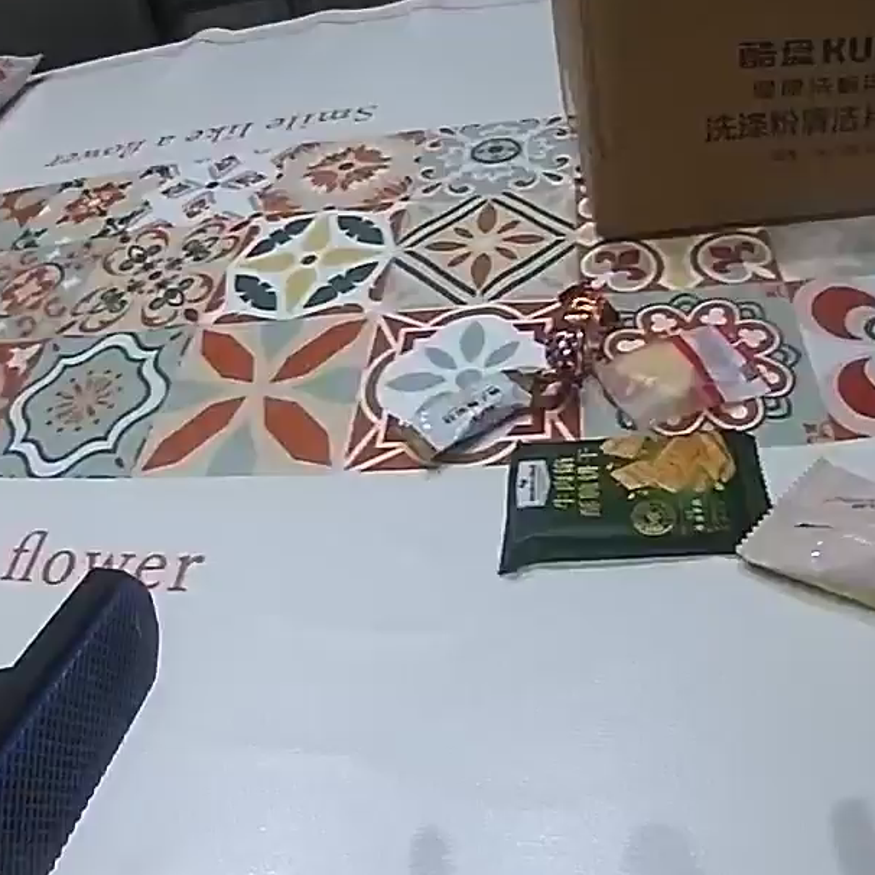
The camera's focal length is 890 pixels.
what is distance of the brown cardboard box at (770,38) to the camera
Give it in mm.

Around 359 mm.

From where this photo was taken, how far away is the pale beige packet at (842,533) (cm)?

Around 26.1 cm.

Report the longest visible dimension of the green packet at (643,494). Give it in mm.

Around 88 mm.

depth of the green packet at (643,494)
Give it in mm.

Around 290 mm.

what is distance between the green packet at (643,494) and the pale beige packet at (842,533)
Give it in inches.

Around 2.7 in.

